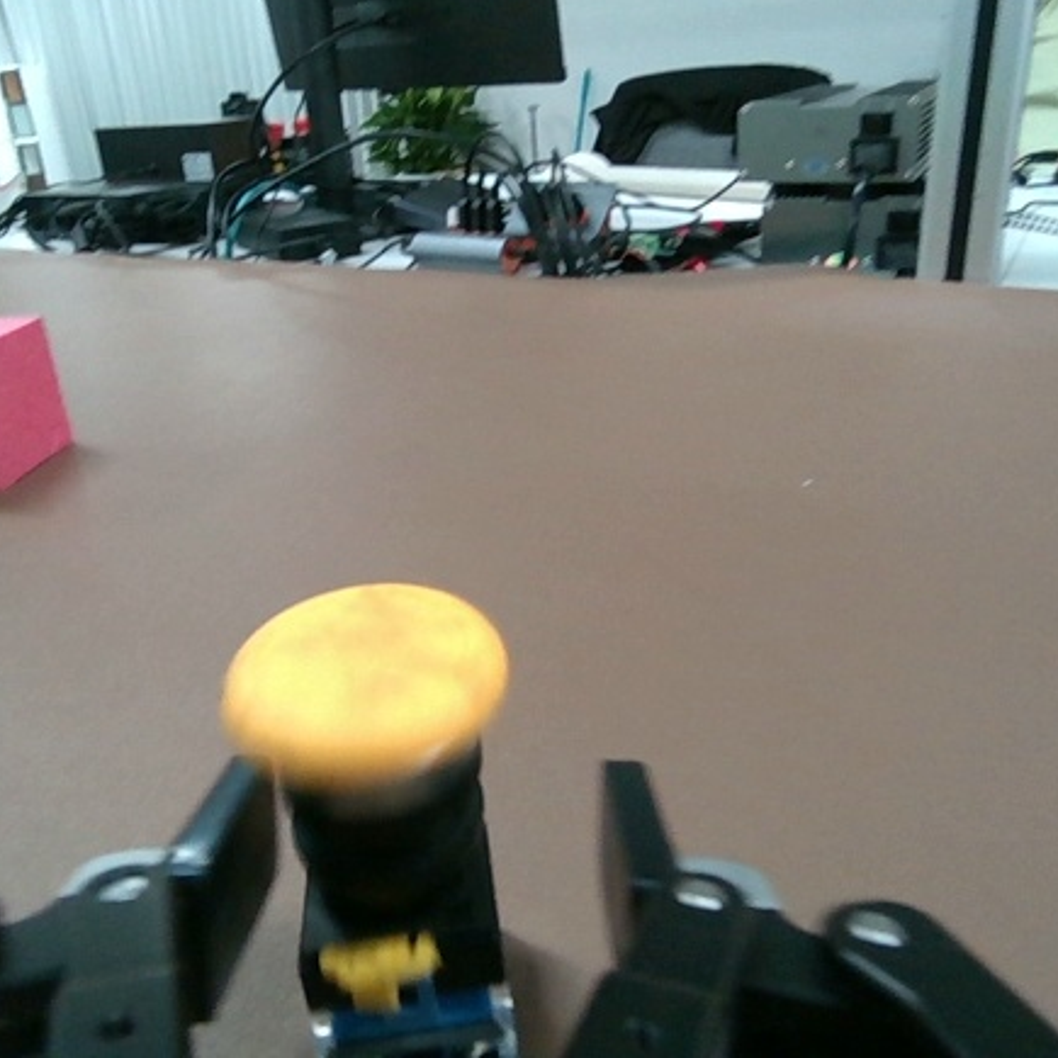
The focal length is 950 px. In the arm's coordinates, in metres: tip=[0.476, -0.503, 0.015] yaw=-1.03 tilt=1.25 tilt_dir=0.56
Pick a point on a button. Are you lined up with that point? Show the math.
Button: pixel (370, 679)
Where the gripper would land if lowered vertically: (437, 841)
Gap right in the image ≈ -0.003 m
Gap up in the image ≈ -0.021 m (measured in the arm's xy plane; from this camera angle, the point appears above the landing spot)
Image right, in the arm's axes = (cos(yaw), sin(yaw)) = (cos(-1.03), sin(-1.03)) = (0.515, -0.857)
Image up, in the arm's axes = (-sin(yaw), cos(yaw)) = (0.857, 0.515)
Move = gap right × image right + gap up × image up = -0.003 × (0.515, -0.857) + (-0.021) × (0.857, 0.515) = (-0.020, -0.008) m
Target = tip + move = (0.476, -0.503) + (-0.020, -0.008) = (0.456, -0.511) m
Distance to move = √((-0.020)² + (-0.008)²) = 0.022 m
Lined up (within 0.02 m)? 0.022 ≥ 0.02, so no
